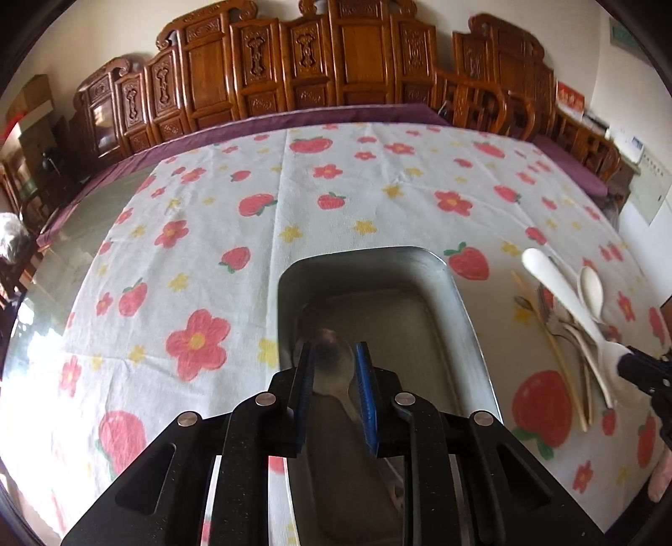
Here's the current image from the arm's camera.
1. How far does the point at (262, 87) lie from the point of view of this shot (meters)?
I'd estimate 0.858 meters.
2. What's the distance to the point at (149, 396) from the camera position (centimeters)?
About 17.3 centimeters from the camera.
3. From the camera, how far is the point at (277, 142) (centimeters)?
About 44.6 centimeters from the camera.
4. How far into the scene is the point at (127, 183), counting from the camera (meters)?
0.445 meters from the camera.
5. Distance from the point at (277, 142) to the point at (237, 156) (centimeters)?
About 8.4 centimeters.
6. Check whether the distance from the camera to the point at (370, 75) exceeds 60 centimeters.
Yep
